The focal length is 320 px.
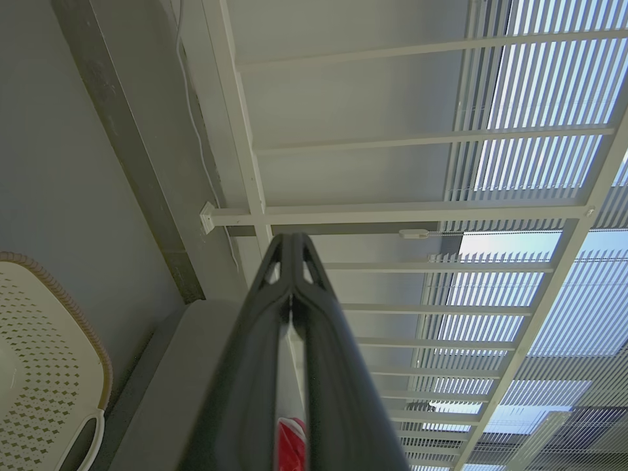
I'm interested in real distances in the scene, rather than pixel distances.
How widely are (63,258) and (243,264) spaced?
2.568 feet

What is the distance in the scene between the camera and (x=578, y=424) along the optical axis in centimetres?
171.9

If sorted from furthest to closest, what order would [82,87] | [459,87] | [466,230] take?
[466,230], [459,87], [82,87]

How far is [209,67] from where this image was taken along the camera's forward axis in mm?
858

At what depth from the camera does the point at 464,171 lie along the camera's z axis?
1.004 metres

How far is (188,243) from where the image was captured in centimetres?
79.7

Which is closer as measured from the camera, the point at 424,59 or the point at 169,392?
the point at 169,392

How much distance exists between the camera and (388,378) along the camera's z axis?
1.381m

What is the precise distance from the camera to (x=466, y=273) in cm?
105.6

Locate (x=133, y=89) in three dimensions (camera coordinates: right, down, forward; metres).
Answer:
(-0.353, -0.287, 0.578)

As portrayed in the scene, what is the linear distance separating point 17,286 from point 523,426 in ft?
7.240

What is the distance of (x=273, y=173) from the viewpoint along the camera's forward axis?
3.511 ft

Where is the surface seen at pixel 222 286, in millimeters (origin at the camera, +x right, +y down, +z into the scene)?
(-301, 166, 1026)

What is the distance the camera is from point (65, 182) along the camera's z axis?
50.1cm

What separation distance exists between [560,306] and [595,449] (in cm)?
131.5

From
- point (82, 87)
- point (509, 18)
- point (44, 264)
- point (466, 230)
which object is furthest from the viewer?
point (466, 230)

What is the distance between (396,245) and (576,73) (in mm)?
670

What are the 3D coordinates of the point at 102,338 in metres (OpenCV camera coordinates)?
(-0.418, 0.206, 0.589)

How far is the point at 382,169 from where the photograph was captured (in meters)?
1.049

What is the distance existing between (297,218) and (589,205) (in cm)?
70.9

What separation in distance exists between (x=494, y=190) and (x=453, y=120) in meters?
0.262

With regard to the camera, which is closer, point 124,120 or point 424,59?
point 124,120

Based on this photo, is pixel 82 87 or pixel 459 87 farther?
pixel 459 87
